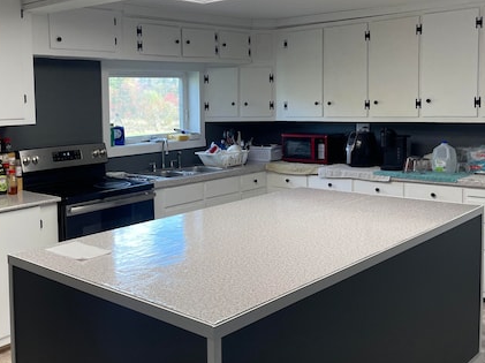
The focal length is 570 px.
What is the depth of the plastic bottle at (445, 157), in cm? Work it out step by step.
Endpoints: (444, 141), (444, 172)
Real span ≈ 23.6 cm
Apparent span = 172 - 141 = 31 px
Distance = focal length × real span / apparent span = 570 × 23.6 / 31 = 433.9 cm
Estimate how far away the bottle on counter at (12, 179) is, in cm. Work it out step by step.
Endpoints: (12, 164), (13, 194)
Real span ≈ 19.6 cm
Apparent span = √((13 - 12)² + (194 - 164)²) = 30 px
Distance = focal length × real span / apparent span = 570 × 19.6 / 30 = 372.4 cm
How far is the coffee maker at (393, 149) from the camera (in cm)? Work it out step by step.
Endpoints: (392, 128), (392, 170)
Real span ≈ 33.8 cm
Apparent span = 170 - 128 = 42 px
Distance = focal length × real span / apparent span = 570 × 33.8 / 42 = 458.7 cm
